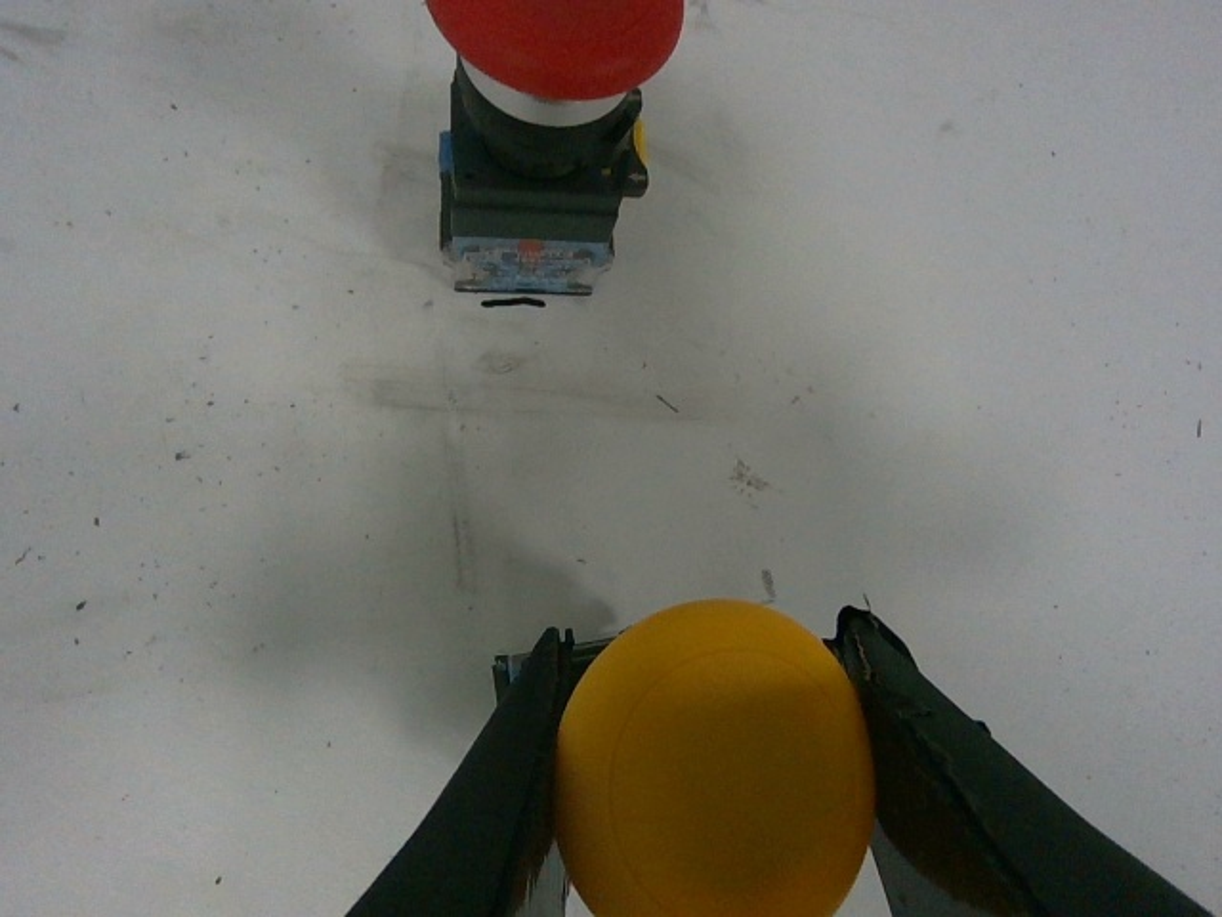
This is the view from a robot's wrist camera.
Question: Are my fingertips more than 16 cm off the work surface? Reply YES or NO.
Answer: NO

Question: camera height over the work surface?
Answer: 16.8 cm

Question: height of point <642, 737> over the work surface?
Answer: 8.7 cm

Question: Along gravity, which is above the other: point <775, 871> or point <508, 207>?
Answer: point <775, 871>

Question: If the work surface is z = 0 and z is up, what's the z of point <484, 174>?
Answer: 4.0 cm

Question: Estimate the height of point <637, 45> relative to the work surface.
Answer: 7.5 cm

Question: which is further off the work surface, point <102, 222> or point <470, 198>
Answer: point <470, 198>

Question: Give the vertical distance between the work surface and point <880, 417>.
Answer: 0.0 cm

